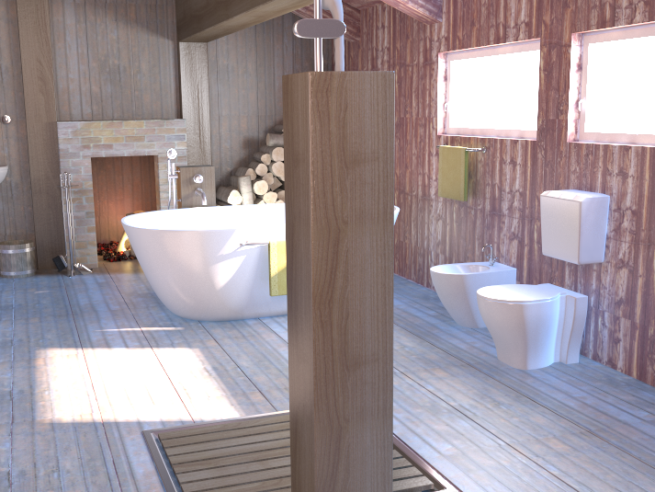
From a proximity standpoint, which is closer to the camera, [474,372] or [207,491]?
[207,491]

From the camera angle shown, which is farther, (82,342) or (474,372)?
(82,342)

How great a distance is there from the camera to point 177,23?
731 centimetres

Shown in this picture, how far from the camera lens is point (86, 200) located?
23.4 ft

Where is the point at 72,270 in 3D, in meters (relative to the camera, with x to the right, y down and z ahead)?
(-2.23, 0.22, 7.03)

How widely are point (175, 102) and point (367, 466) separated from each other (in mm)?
5605

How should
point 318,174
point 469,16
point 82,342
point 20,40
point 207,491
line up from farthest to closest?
point 20,40 > point 469,16 > point 82,342 > point 207,491 > point 318,174

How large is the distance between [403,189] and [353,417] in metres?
4.32

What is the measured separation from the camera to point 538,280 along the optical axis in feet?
16.2

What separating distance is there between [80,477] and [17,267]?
13.7ft

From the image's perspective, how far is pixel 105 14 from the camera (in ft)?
23.5

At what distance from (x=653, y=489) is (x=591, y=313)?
1.61m

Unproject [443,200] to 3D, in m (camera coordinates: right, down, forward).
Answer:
(0.84, -0.33, 6.00)

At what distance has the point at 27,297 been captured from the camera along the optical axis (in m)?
6.12

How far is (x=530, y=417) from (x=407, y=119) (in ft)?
10.9

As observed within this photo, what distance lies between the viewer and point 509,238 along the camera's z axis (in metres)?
5.20

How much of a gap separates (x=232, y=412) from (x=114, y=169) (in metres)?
5.35

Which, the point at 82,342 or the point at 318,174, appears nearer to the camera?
the point at 318,174

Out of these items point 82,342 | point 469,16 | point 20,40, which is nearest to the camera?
point 82,342

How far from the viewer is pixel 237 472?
310cm

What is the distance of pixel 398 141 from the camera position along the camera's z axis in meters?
6.67

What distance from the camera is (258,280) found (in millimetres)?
5246

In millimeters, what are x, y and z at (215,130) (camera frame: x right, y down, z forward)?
(-1058, -1090, 7671)
